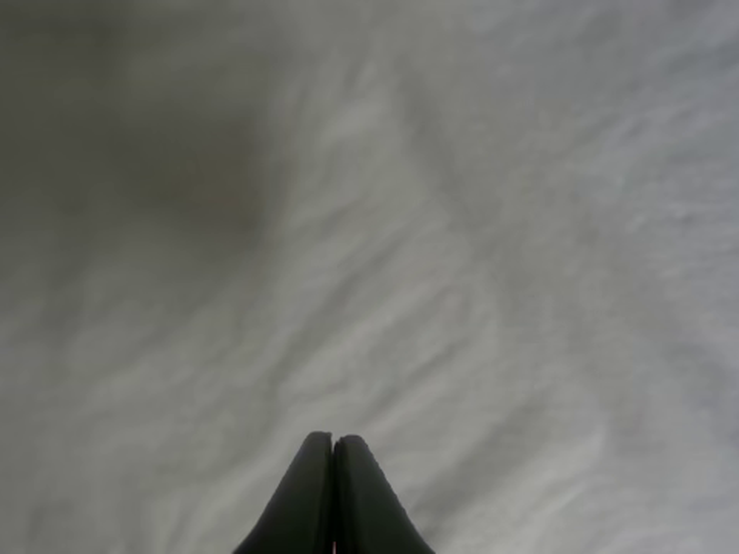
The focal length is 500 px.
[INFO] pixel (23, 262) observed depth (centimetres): 17.1
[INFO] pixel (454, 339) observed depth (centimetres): 14.8
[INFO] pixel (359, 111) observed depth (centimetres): 13.5
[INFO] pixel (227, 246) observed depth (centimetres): 15.4
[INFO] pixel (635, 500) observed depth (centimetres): 15.1
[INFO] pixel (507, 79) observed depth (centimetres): 12.6
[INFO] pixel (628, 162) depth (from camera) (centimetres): 12.7
